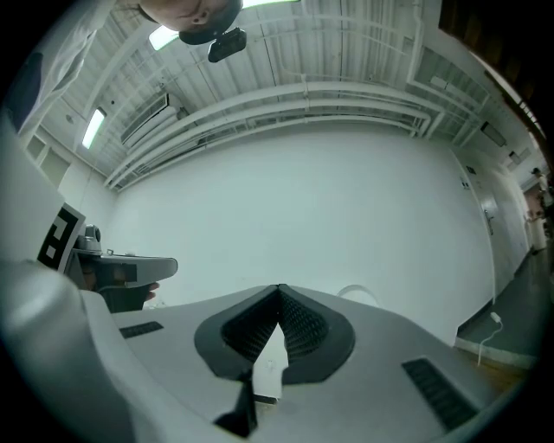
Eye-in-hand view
From the viewpoint of this photo, the spot at pixel (180, 122) is 41.1 in away.
The spot at pixel (205, 167) is at a depth of 55.5 in.
In camera coordinates, the spot at pixel (236, 228) has a depth of 39.7 in.
Of the spot at pixel (184, 279) and the spot at pixel (386, 138), the camera is closer to the spot at pixel (184, 279).
Between the spot at pixel (344, 158) and the spot at pixel (280, 259), the one more in the foreground is the spot at pixel (280, 259).
From the spot at pixel (386, 138) to the spot at pixel (344, 158) it is 27.5 in.
